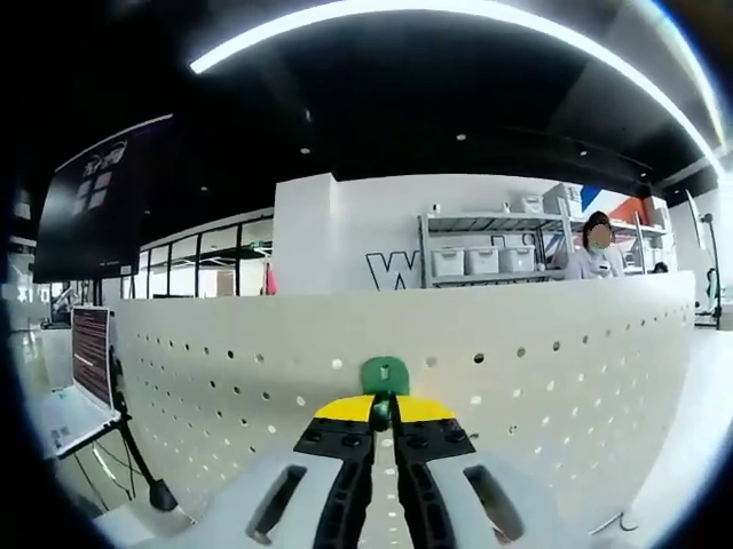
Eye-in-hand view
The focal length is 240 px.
Please compare the point at x=289, y=300 and the point at x=312, y=217 and say which is nearer to the camera. Tell me briefly.
Going with the point at x=289, y=300.
What's the range from the camera to the white pegboard at pixel x=550, y=366? Tell me briefly.
The white pegboard at pixel x=550, y=366 sits about 4.4 inches away.
Depth of the green hook at pixel x=384, y=374 from the viewer? Tell me briefly.
It's 4.8 inches away.
Which has the larger depth value, the point at x=326, y=223 or the point at x=252, y=378? Tell me briefly.
The farther one is the point at x=326, y=223.
the depth at the point at x=183, y=376? Tell me briefly.
Roughly 5.5 inches.
